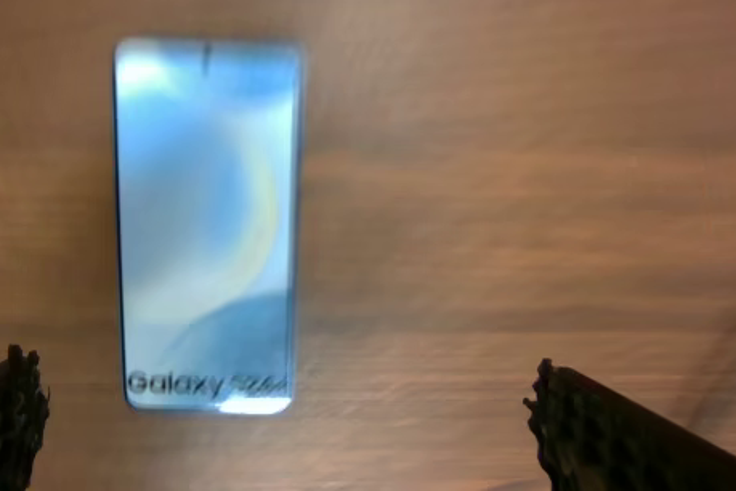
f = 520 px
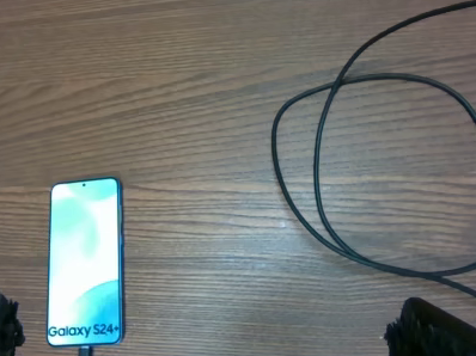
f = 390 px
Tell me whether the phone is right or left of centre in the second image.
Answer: left
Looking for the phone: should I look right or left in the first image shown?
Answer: left
